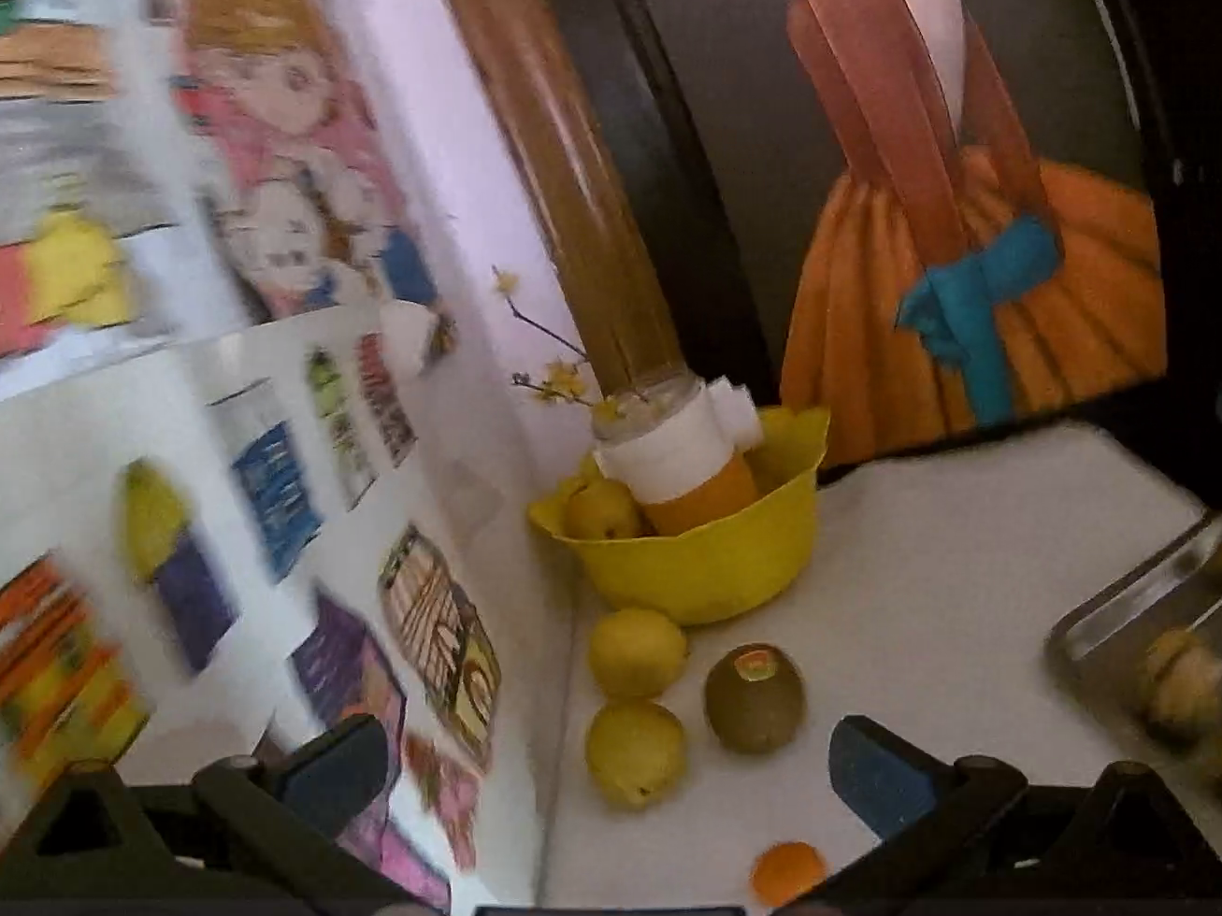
1. Zoomed in at the top of this image and scrolling down, which of the small orange at (787, 870) or the kiwi comes into view first?
Options: the kiwi | the small orange
the kiwi
2. With sorted(objs, key=lambda o: -o.x), would the metal tray at (1145, 597) appear after or before a detection at the image's centre column?
Options: before | after
before
